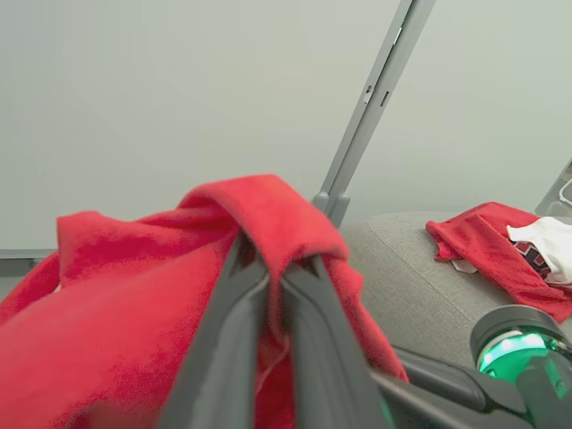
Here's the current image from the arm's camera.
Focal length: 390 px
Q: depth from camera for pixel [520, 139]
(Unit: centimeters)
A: 116.3
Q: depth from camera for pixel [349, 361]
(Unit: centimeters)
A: 6.5
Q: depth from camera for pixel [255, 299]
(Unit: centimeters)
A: 7.8
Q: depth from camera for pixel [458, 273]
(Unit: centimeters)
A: 53.3
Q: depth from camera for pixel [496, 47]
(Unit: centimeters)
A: 89.6
